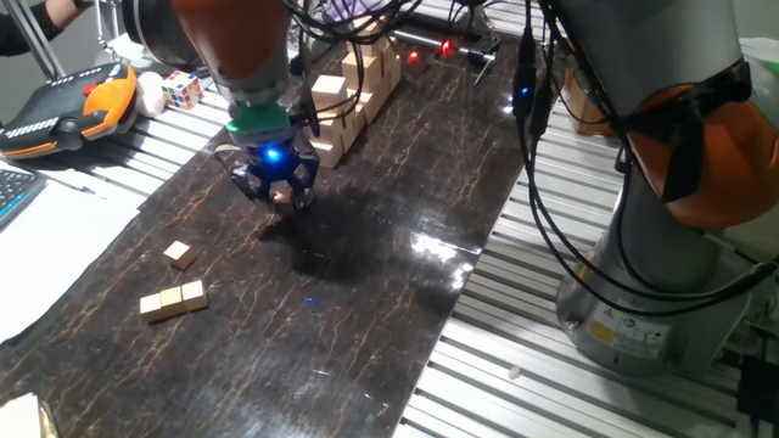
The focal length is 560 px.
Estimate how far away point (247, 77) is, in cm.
69.4
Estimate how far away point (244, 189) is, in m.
0.884
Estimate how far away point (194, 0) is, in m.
0.611
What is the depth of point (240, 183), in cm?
87.3
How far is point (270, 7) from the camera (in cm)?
64.4
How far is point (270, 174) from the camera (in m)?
0.866
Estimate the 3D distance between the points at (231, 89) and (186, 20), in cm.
10.2
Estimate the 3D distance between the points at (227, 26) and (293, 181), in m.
0.311
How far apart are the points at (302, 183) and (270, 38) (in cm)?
29.5
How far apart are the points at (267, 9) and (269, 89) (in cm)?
11.2
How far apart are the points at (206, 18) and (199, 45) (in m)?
0.050
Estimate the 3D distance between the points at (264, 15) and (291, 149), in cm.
23.6
